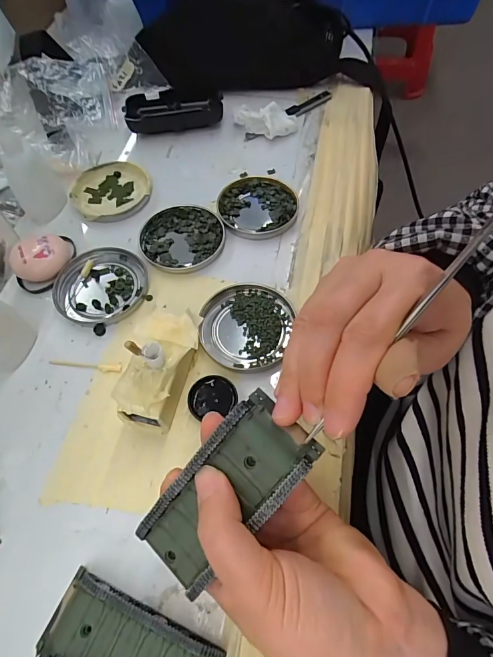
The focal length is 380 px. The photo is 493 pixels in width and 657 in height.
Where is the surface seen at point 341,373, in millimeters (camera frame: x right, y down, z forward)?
(39, 19, 156)

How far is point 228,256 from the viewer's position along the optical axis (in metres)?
0.35

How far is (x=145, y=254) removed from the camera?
35.3 cm

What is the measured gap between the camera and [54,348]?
31.1cm

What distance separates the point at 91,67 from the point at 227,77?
173mm

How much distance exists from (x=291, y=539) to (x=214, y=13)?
1.727 feet

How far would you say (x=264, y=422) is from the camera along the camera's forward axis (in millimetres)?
180

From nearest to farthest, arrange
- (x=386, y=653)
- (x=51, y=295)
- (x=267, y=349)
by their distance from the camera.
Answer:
(x=386, y=653) → (x=267, y=349) → (x=51, y=295)

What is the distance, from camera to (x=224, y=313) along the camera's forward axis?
1.065ft

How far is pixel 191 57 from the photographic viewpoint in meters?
0.49

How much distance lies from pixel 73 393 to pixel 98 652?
0.16 metres

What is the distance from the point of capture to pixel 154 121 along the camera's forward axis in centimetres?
43.8

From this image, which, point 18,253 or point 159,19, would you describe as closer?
point 18,253

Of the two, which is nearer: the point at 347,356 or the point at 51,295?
the point at 347,356

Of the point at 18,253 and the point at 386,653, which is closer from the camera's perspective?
the point at 386,653

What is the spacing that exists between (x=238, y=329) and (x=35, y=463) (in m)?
0.18

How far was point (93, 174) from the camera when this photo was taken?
1.335ft

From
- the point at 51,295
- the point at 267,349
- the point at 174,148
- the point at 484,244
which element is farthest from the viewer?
the point at 174,148

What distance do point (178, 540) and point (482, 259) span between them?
229mm

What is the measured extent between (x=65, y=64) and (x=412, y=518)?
60.9cm

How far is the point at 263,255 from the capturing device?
35.6cm

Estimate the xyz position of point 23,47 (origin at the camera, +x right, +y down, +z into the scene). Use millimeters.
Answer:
(-274, -344, 467)

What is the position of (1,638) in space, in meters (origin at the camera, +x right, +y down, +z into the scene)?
(-0.143, 0.181, 0.223)
